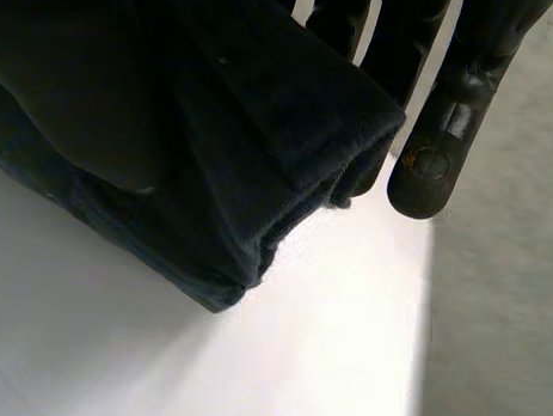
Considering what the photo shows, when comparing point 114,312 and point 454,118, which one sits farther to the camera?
point 114,312

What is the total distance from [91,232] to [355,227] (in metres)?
0.265

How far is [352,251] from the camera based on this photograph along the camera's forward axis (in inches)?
15.74

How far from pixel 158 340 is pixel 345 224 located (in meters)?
0.235

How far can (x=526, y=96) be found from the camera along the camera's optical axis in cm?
56.0

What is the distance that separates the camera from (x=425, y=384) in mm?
805

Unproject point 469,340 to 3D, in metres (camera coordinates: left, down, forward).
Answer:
(-0.303, 0.207, 0.736)

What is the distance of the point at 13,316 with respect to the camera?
0.178 meters

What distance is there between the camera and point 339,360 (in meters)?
0.314

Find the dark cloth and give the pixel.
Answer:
[256, 130]

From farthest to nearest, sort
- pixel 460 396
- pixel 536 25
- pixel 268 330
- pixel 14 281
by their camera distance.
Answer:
pixel 460 396 → pixel 536 25 → pixel 268 330 → pixel 14 281

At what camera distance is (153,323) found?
0.222 meters

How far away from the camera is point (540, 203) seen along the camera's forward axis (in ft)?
1.998

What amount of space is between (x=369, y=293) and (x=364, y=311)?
22mm

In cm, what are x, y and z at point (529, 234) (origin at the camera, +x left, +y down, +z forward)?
(-34.1, 3.6, 63.2)

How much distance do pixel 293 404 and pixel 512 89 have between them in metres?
0.480

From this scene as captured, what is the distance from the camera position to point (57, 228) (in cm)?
20.8

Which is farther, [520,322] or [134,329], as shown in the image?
[520,322]
